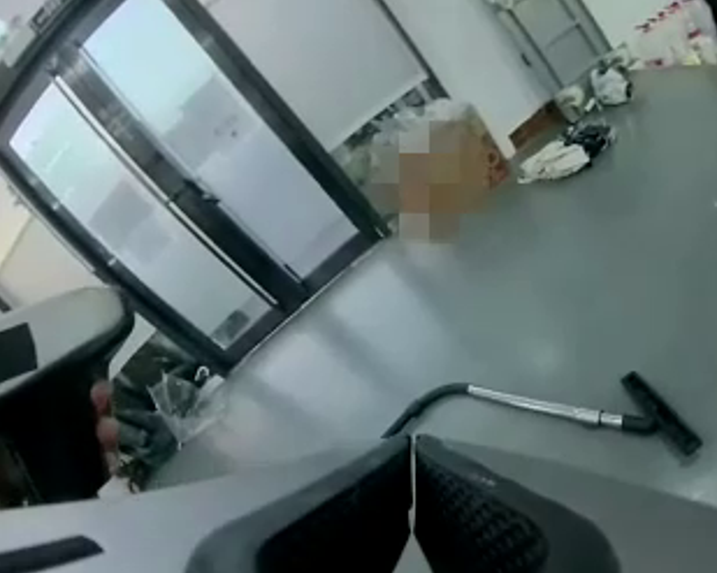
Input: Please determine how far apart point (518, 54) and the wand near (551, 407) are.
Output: 2.08m.
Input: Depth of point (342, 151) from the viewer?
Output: 2.21m.
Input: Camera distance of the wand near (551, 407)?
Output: 0.82m.
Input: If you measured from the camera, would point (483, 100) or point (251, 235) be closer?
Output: Point (483, 100).
